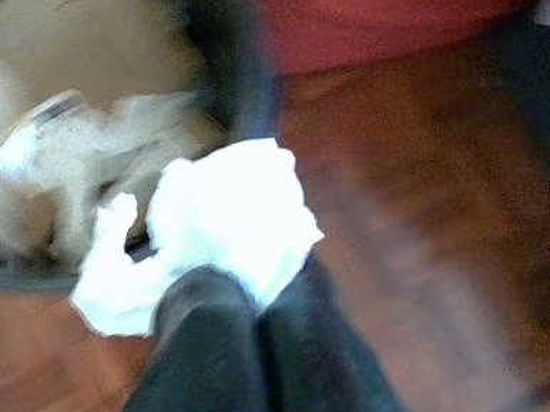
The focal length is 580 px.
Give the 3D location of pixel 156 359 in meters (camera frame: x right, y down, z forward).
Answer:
(-0.014, 0.018, 0.063)

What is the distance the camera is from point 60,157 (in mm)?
496

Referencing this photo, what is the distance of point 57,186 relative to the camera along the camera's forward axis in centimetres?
49.3

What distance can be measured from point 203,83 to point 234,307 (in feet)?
1.459

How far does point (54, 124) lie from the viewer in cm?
49.9

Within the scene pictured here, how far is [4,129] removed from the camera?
49.0 cm

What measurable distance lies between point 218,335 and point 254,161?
43 millimetres

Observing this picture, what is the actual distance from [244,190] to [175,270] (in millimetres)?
17

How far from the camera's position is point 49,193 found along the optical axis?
49.4 cm

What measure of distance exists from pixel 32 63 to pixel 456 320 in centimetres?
52.7

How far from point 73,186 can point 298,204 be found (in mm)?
434

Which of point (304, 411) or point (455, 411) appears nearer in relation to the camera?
point (304, 411)

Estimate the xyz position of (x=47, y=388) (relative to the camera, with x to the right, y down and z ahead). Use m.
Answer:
(-0.250, 0.201, 0.603)

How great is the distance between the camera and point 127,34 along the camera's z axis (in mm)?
485

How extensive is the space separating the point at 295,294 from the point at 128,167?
43.2 cm

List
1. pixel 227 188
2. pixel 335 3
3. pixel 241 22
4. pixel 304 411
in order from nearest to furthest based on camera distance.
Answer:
pixel 304 411, pixel 227 188, pixel 241 22, pixel 335 3

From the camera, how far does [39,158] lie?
0.495 metres

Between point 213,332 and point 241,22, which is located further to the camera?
point 241,22

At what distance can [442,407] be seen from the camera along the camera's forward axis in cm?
66.7

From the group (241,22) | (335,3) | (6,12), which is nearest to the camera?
(241,22)

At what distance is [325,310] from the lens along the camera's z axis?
0.072m

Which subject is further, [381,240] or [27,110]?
[381,240]

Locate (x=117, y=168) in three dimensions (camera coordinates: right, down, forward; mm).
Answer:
(-136, -31, 488)
